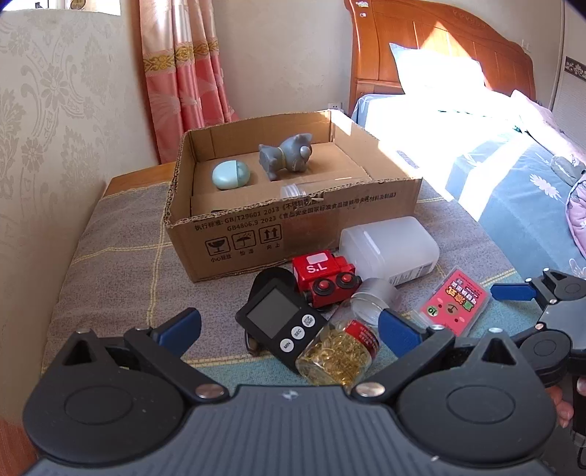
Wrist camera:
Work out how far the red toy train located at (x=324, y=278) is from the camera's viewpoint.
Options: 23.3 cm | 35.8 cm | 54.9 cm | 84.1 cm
23.3 cm
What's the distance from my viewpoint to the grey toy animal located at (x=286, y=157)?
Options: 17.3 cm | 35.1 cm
35.1 cm
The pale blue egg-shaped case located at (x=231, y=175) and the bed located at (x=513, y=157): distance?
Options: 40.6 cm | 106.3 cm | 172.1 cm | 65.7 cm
106.3 cm
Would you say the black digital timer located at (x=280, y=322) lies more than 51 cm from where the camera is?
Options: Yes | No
No
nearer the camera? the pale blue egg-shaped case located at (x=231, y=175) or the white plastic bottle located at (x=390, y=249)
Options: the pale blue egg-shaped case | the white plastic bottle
the white plastic bottle
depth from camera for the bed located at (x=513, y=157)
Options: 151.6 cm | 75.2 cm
75.2 cm
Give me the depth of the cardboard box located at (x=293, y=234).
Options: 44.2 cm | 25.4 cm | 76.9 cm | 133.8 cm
25.4 cm
